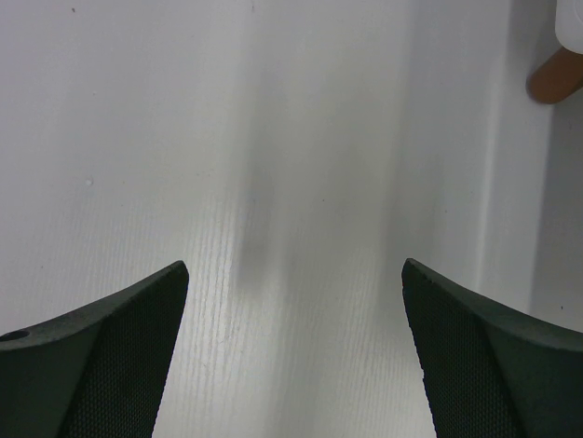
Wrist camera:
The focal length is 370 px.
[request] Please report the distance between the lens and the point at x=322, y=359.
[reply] 0.276 m
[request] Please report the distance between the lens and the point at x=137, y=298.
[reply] 0.104 m
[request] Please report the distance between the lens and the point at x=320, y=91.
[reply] 0.285 m
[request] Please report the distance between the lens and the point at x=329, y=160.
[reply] 0.282 m
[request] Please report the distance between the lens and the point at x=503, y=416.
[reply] 0.075 m
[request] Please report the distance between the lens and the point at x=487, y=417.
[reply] 0.081 m
